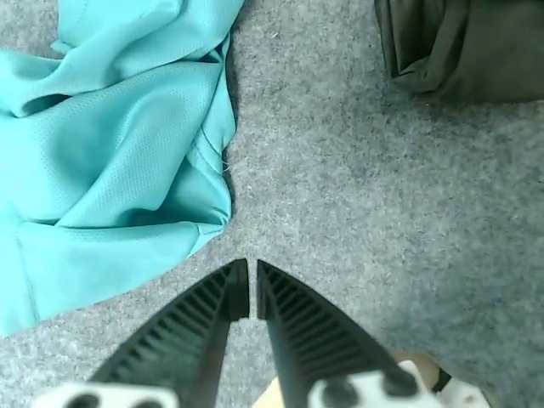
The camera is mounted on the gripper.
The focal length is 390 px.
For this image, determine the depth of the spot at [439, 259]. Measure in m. roughly 0.184 m
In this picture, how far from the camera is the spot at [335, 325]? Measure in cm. roughly 9.7 cm
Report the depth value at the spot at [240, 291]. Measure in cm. roughly 12.3 cm
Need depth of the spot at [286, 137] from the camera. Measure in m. roughly 0.178 m
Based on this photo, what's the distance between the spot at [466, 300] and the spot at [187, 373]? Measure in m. roughly 0.155 m
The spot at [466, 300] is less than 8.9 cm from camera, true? no
